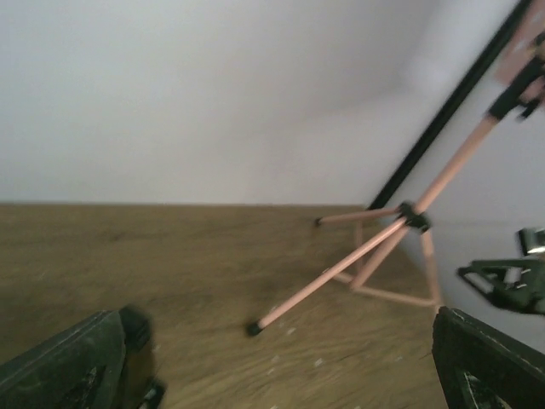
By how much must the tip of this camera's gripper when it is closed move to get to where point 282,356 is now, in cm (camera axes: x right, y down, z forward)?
(1.0, 20.2, 43.3)

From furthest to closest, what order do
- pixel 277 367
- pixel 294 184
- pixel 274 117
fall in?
pixel 294 184
pixel 274 117
pixel 277 367

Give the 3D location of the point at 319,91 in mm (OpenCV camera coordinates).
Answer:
(89, -236, 679)

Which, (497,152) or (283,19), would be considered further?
(497,152)

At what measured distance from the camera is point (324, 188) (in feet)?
2.989

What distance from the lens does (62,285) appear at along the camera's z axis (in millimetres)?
473

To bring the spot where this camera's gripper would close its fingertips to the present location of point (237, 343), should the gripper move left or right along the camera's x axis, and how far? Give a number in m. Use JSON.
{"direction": "left", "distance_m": 0.060}

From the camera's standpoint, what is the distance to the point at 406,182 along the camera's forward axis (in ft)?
3.270

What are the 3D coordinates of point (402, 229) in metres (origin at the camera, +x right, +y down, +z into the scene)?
(0.208, 0.036, 0.547)

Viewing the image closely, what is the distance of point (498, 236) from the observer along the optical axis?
0.788m

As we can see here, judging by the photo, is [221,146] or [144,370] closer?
[144,370]

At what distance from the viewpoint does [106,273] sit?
0.515 m

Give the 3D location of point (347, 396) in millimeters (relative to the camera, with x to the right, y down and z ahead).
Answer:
(113, 297, 519)

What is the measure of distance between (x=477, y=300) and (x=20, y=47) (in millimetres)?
1017

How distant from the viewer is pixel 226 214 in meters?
0.746

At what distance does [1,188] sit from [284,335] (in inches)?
20.39

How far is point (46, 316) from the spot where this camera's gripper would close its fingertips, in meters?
0.465

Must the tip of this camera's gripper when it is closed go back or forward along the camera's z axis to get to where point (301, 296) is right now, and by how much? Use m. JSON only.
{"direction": "forward", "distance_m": 0.435}

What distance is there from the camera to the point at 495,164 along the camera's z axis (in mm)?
796

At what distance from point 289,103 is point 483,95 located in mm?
517

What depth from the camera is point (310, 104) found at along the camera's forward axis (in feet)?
2.265

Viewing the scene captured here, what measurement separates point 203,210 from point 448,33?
0.662 m

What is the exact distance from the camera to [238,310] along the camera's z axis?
56.2 cm

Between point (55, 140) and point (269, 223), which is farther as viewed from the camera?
point (269, 223)

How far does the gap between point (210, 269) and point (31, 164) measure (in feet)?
1.097

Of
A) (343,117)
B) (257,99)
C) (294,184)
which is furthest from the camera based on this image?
(294,184)

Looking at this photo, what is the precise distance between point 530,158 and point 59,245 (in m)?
0.950
